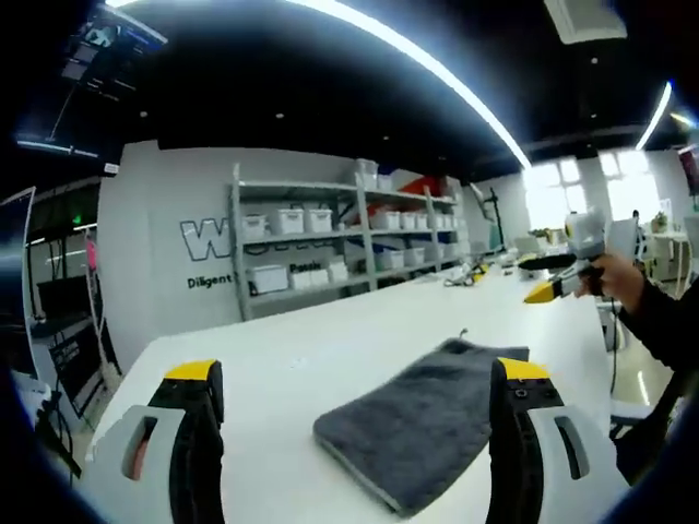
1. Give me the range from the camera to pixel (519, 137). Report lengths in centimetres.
around 323 cm
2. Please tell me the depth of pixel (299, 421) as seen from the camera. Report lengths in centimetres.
around 28 cm
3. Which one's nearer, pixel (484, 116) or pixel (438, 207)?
pixel (484, 116)
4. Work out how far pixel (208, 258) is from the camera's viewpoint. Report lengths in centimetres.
around 222 cm
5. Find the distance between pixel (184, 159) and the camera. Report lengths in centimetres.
around 201 cm
